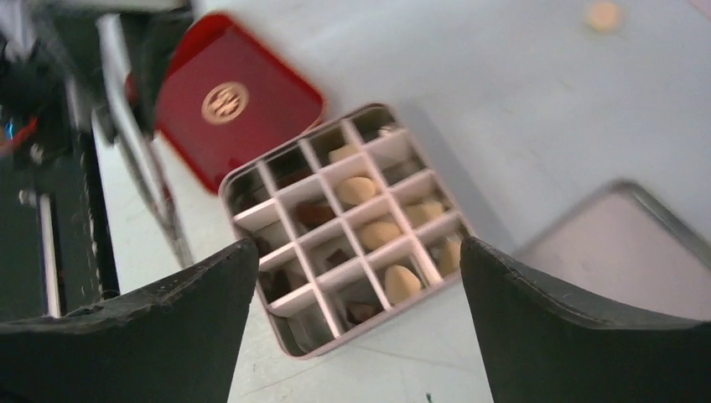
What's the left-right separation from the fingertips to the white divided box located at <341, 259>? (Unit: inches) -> Left: 0.6in.
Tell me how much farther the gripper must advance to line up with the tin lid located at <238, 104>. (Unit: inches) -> 11.3in.
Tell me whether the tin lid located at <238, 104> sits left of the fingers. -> Yes.
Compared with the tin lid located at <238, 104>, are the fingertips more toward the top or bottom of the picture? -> Bottom.
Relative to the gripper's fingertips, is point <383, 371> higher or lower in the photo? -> Lower.
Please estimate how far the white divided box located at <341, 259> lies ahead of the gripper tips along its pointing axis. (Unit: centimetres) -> 8.7cm.
